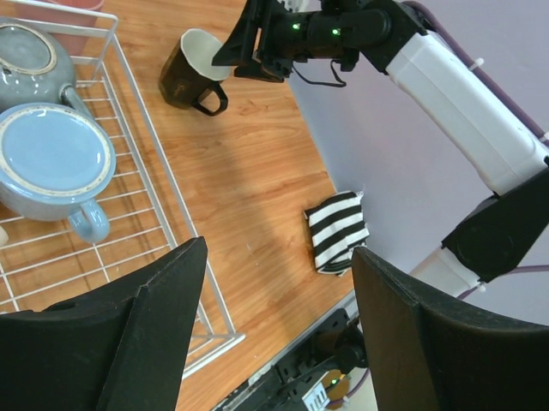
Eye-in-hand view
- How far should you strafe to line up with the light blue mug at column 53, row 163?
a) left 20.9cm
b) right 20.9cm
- a
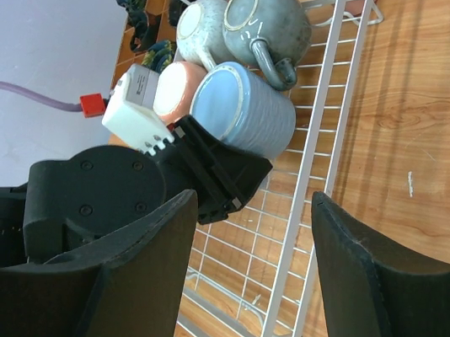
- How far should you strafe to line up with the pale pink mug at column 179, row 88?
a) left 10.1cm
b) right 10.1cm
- a
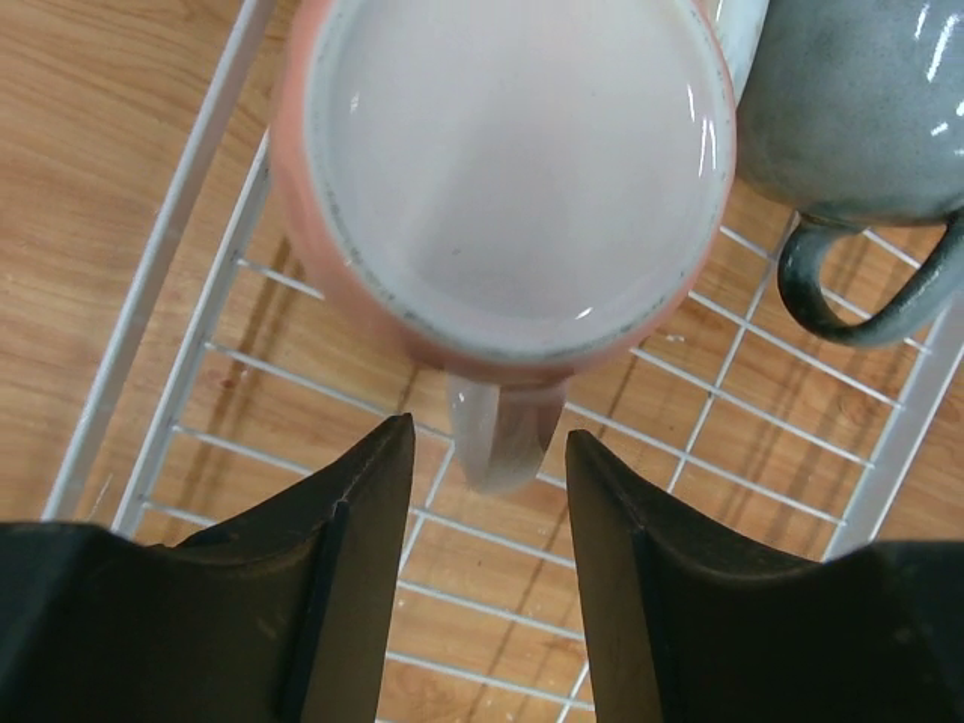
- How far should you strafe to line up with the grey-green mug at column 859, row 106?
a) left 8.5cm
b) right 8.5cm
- b
